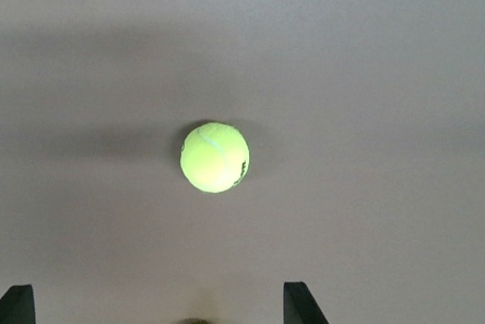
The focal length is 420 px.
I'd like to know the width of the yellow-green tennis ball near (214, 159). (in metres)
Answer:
~0.064 meters
